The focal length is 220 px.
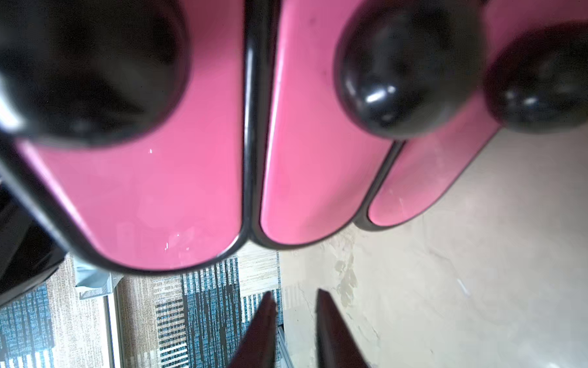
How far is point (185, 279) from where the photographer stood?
585mm

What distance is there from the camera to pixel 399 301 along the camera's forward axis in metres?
0.187

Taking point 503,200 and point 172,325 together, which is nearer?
point 503,200

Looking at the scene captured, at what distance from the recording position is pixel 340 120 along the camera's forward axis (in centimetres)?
6.6

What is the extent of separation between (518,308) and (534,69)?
0.112m

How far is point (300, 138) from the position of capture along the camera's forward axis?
6.6 cm

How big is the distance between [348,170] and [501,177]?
0.091 meters

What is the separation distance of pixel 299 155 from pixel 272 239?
4.2 centimetres

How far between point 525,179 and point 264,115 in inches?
4.99

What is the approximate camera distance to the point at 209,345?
0.617m

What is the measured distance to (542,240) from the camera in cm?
10.0

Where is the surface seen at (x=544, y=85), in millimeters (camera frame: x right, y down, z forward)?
(70, -26, 60)

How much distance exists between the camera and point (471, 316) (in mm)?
133

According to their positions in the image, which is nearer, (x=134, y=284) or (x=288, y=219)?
(x=288, y=219)

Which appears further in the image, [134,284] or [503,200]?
[134,284]

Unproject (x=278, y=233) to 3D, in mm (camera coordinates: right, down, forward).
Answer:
(-7, 20, 95)

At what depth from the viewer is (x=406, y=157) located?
90mm
